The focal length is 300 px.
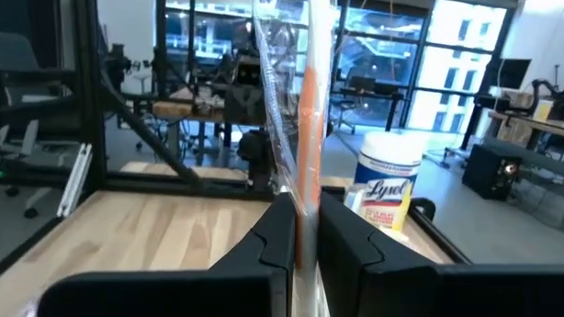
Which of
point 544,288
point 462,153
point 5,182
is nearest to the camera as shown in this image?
point 544,288

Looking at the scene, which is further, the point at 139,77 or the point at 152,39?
the point at 152,39

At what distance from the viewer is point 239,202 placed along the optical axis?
67.9cm

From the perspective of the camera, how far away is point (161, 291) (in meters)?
0.034

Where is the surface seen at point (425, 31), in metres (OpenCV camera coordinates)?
(2.150, -1.897, 4.467)

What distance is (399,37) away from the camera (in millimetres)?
4477

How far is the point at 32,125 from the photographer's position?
1766 millimetres

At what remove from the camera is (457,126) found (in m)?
4.880

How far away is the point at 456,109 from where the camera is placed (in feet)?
15.727

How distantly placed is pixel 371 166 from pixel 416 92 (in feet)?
15.592

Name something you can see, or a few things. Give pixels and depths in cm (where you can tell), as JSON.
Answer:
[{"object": "wrapped orange toothbrush", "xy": [306, 210], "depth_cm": 9.6}, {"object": "clear wrapper", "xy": [309, 104]}]

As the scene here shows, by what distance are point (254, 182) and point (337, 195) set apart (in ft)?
0.695

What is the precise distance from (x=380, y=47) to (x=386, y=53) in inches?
5.20

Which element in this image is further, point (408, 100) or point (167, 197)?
point (408, 100)

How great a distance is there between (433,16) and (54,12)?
15.776 ft

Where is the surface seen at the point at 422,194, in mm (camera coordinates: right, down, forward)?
(1335, 341, 2865)

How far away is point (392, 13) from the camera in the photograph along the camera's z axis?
4.366 metres

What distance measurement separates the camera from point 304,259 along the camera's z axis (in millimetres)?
95
